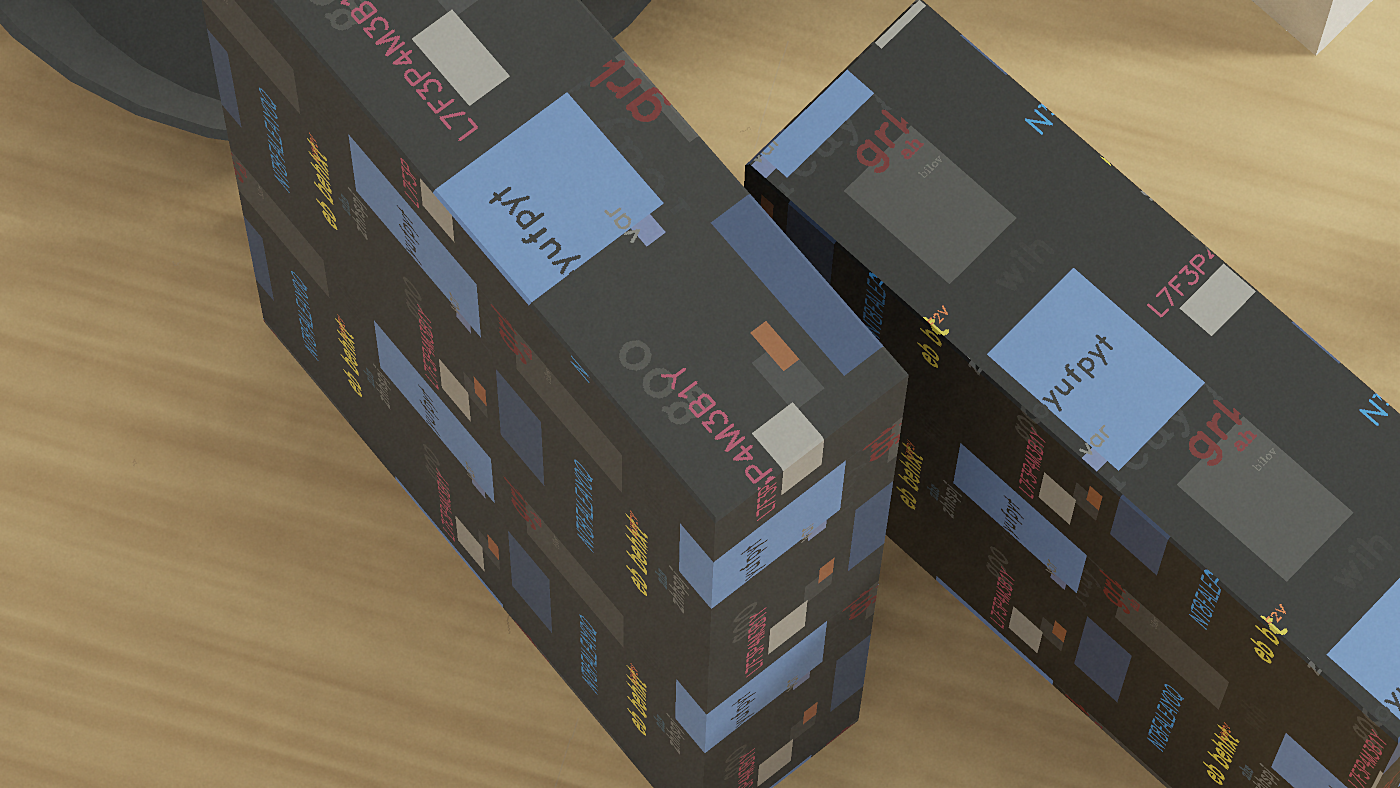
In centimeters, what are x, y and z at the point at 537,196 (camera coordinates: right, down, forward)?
(-3.6, -4.4, 114.5)

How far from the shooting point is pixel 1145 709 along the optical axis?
134.6cm

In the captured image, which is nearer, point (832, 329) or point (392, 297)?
point (832, 329)

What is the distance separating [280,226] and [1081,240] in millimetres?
212

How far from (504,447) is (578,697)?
14.9 centimetres

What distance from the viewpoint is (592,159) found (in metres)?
1.148

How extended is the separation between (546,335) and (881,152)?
0.152 m

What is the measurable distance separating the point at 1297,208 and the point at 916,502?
0.159 metres

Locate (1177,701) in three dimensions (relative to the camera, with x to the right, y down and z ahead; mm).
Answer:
(123, 79, 1320)

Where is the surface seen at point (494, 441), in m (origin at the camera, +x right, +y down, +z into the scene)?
(-0.051, 0.012, 1.265)

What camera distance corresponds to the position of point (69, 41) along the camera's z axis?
1.427m

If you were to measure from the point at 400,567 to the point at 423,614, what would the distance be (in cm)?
1.5

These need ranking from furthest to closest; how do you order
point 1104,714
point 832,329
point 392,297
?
point 1104,714
point 392,297
point 832,329

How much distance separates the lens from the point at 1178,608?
1263 mm

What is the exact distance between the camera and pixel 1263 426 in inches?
48.80

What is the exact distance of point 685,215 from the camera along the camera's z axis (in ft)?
3.752

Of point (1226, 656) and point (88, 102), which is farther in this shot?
point (88, 102)

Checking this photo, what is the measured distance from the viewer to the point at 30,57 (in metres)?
1.454

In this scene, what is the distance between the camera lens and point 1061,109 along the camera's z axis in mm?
1452

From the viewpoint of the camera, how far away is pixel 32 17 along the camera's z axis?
1423 mm

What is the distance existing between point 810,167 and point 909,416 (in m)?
0.084

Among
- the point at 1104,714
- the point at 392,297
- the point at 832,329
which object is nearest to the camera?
the point at 832,329

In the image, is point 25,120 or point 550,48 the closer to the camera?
point 550,48
